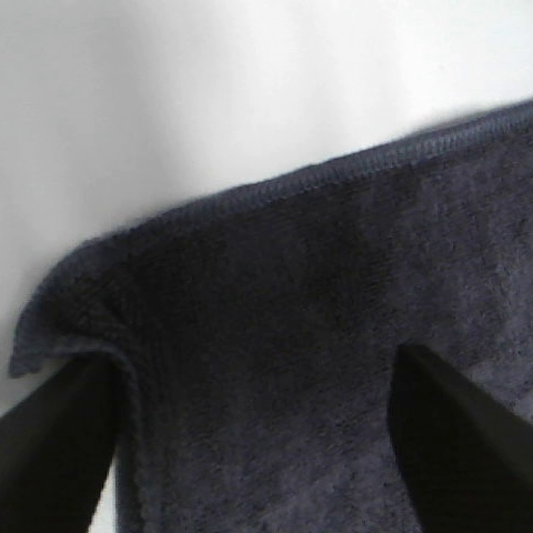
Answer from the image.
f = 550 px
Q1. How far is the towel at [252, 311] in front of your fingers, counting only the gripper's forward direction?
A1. About 1.4cm, forward only.

